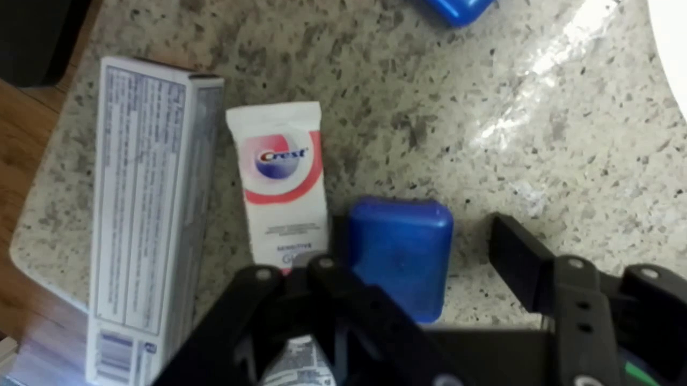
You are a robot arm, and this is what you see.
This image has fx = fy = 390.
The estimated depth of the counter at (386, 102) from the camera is 15.7 cm.
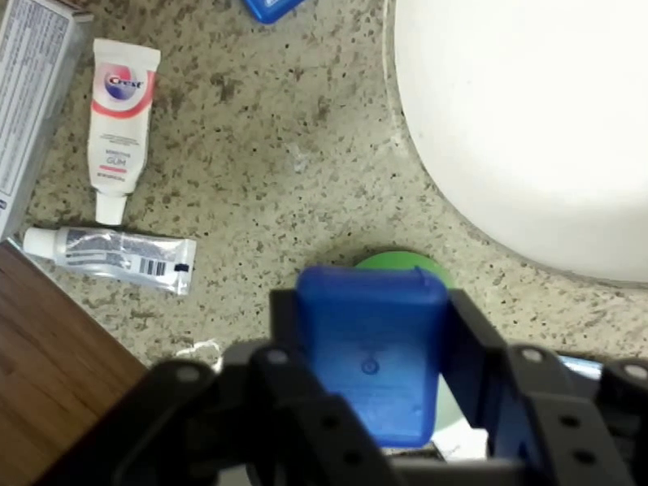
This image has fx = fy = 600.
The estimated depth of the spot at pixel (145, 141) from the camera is 32.9 cm.
